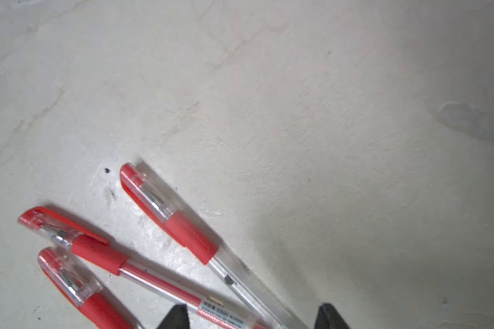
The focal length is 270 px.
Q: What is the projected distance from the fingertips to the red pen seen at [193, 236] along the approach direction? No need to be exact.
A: 0.05 m
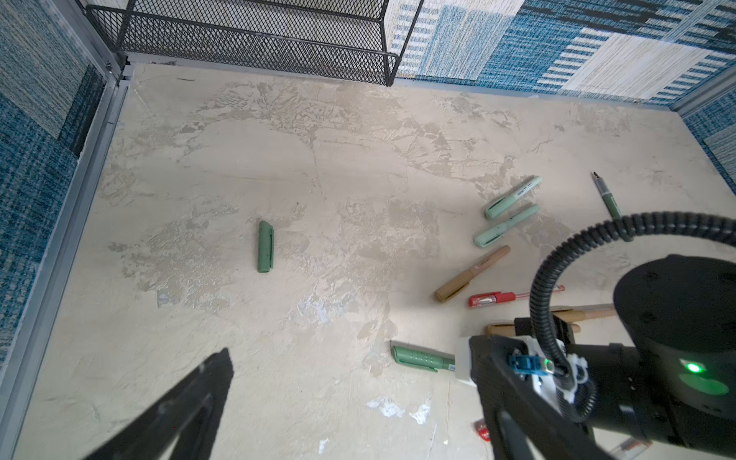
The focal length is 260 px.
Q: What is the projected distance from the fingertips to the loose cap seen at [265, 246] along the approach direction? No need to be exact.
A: 0.20 m
